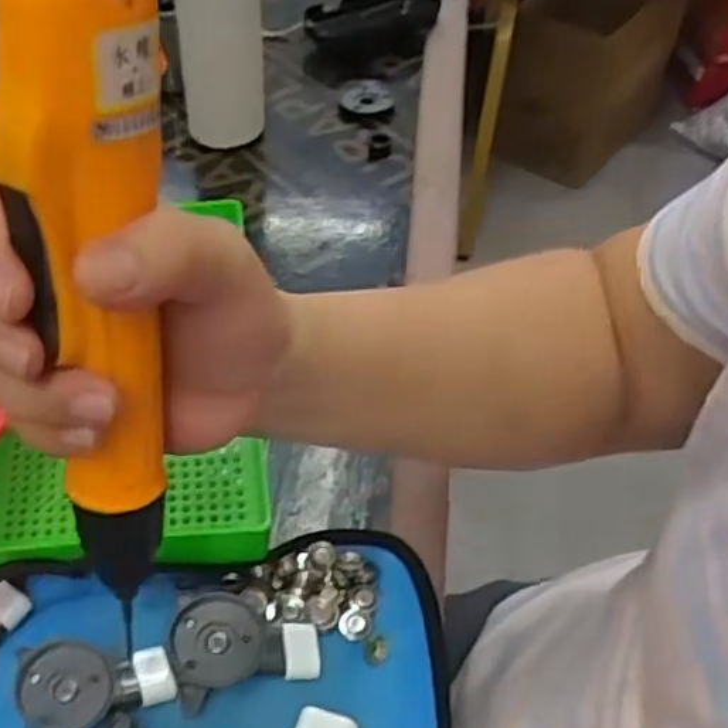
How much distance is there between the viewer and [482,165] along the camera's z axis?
1.673 metres

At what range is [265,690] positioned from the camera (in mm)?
354

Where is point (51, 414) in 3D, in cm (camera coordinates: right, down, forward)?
(-8.6, 1.4, 22.4)

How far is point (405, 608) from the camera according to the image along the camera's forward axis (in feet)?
1.263

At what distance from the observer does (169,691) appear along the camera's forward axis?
1.143 feet

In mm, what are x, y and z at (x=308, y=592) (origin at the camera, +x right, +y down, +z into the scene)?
(-27, 108, 390)

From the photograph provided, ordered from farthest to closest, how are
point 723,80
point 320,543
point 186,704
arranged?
point 723,80 → point 320,543 → point 186,704

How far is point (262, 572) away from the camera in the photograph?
39.0cm

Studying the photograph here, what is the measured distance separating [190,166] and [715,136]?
1688 mm

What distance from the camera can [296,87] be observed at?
70.8 cm

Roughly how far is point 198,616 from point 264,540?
0.049 m

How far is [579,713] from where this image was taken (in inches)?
13.19

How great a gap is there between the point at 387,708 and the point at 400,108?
48.3 cm

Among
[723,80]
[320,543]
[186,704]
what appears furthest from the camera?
[723,80]

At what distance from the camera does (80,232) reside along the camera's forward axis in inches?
8.07

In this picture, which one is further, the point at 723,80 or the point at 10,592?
the point at 723,80

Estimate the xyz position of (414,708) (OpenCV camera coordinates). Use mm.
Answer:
(21, 148, 355)

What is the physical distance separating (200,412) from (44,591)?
170mm

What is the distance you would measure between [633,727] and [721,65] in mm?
2068

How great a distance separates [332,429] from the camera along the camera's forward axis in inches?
12.30

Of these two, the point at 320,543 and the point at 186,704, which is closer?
the point at 186,704

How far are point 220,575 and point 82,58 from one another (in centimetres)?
26.7
